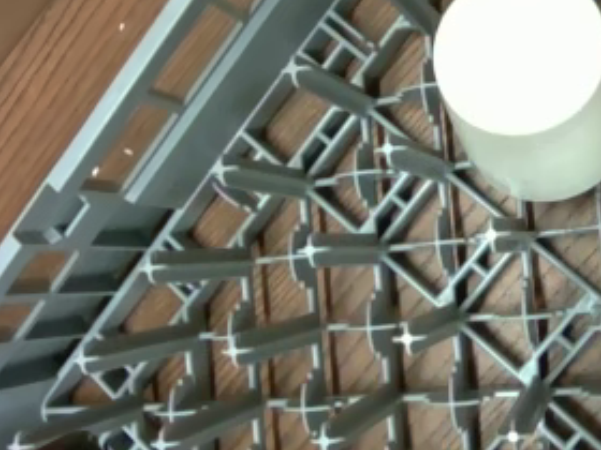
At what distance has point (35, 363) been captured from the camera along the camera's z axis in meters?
0.415

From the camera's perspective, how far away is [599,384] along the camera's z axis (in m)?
0.303

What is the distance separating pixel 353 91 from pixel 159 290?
0.532 ft

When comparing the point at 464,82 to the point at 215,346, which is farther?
the point at 215,346

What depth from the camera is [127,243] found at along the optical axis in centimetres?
39.0

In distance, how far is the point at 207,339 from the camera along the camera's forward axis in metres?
0.401

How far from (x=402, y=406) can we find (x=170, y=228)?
0.515 feet

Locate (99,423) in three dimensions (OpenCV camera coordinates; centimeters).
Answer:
(-10.8, 11.0, 41.4)

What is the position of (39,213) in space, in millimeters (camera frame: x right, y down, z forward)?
(-112, -5, 333)

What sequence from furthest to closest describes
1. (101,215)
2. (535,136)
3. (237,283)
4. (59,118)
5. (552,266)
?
1. (59,118)
2. (237,283)
3. (101,215)
4. (552,266)
5. (535,136)

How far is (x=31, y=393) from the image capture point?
1.378 feet

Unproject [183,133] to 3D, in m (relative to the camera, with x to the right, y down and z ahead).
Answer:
(-0.054, -0.044, 0.350)

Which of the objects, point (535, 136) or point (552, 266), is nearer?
point (535, 136)

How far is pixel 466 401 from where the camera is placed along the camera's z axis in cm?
32.6

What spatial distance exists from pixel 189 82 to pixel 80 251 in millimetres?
99

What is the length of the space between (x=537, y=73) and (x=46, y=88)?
343 mm

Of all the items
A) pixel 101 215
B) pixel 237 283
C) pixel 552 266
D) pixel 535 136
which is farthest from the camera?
pixel 237 283

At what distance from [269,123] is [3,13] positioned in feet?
0.613

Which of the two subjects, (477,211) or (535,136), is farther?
(477,211)

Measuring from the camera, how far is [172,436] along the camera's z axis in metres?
0.332

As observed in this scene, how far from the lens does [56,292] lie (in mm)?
378

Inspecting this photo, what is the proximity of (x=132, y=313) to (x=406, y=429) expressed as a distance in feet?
0.561

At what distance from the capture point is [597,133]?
0.231m
